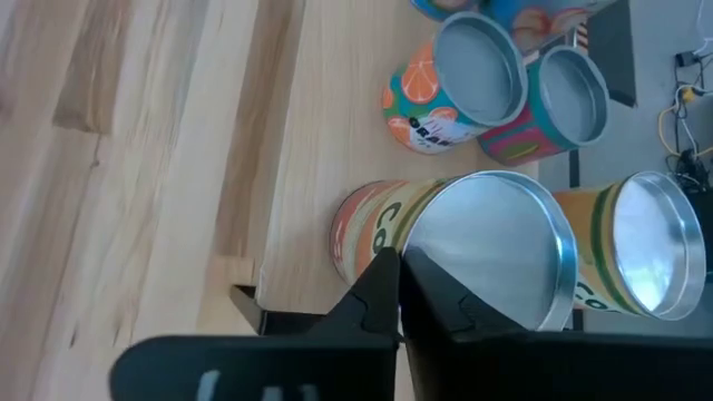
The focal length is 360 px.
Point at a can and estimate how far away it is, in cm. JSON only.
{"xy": [632, 217], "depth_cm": 17.2}
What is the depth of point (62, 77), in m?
0.280
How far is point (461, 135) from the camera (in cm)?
19.1
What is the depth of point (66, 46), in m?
0.284
